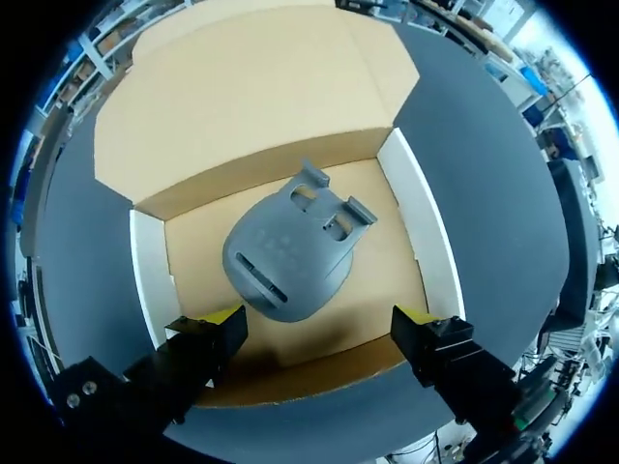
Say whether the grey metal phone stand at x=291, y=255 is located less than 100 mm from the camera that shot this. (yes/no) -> no
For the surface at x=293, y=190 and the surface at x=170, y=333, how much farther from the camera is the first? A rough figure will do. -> 90 mm
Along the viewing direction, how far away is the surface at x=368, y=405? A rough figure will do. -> 128 mm
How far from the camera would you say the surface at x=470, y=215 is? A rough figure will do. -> 160 mm
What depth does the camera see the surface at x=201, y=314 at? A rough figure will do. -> 137 mm
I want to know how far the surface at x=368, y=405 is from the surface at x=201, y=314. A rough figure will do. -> 161 mm
